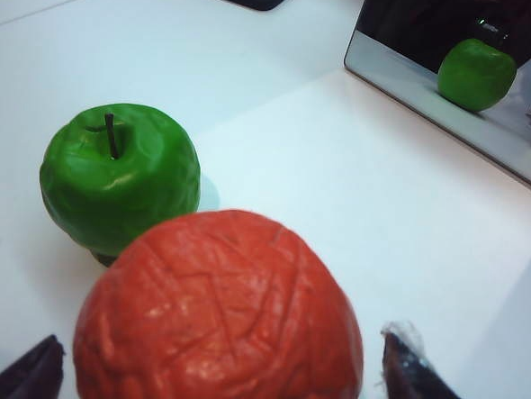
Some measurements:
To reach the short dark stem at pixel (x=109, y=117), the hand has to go left.
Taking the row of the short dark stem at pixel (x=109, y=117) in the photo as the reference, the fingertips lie below it.
